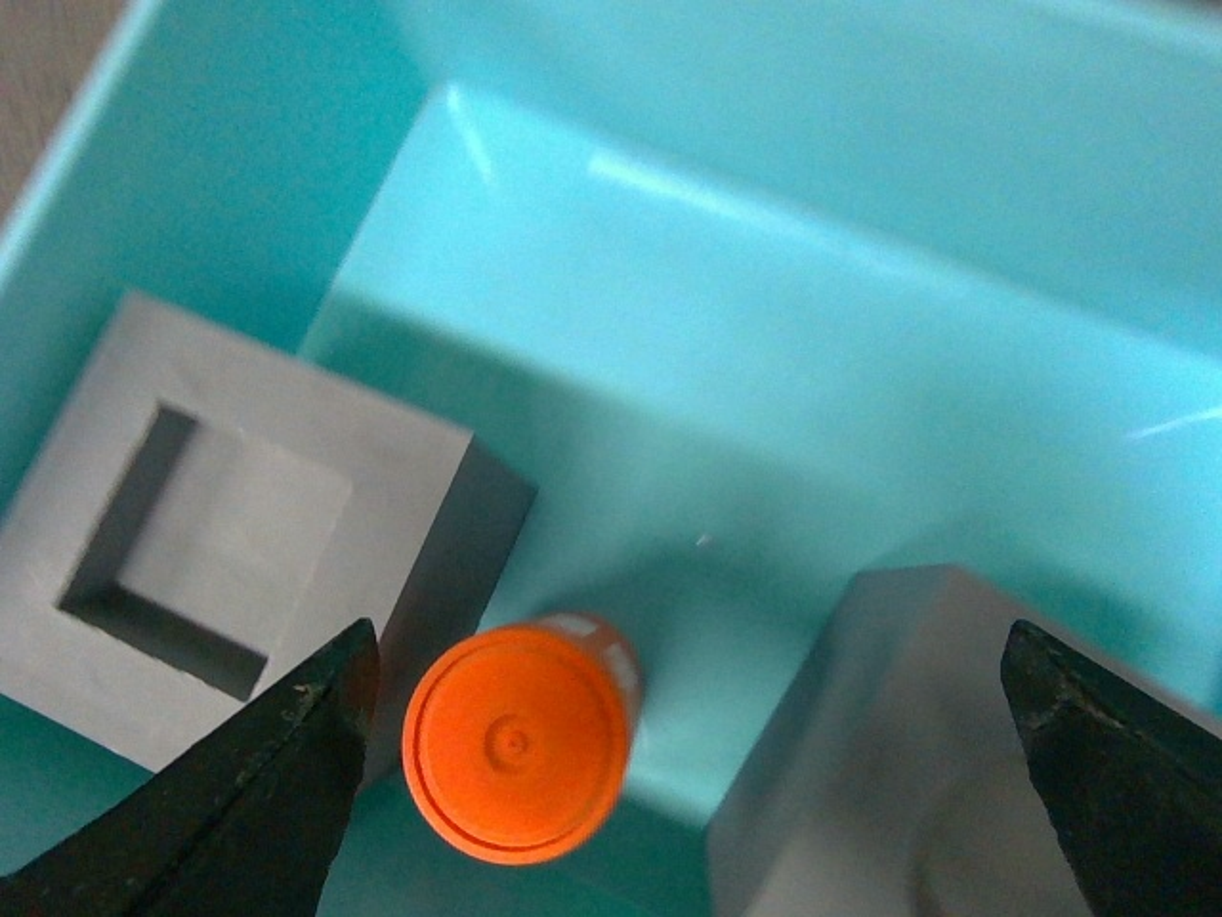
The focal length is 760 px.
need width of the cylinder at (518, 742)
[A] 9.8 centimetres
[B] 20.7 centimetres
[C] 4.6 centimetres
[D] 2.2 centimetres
[C] 4.6 centimetres
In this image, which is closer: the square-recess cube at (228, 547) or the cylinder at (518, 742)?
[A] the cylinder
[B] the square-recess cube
[A] the cylinder
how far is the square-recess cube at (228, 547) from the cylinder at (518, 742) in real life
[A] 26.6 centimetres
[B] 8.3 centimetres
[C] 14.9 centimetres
[B] 8.3 centimetres
